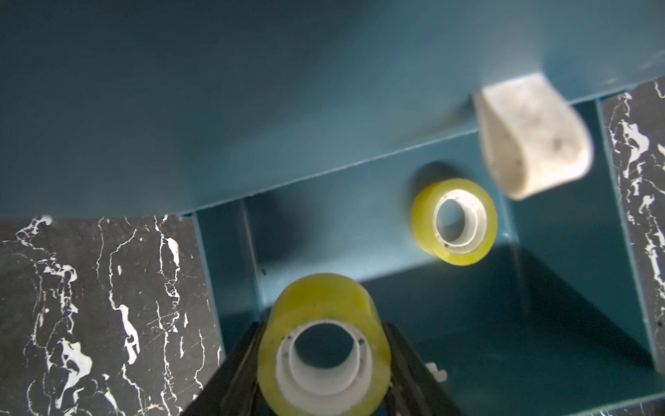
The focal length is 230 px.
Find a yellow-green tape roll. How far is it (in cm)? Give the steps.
Location: (347, 389)
Edges: (260, 344), (388, 344)
Apparent size = 388 − 260 = 128 px
Real size ≈ 4.2 cm
Depth = focal length × real size / apparent size = 230 × 4.2 / 128 = 7.5 cm
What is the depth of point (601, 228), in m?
0.111
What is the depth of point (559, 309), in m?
0.140
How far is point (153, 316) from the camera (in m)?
0.224
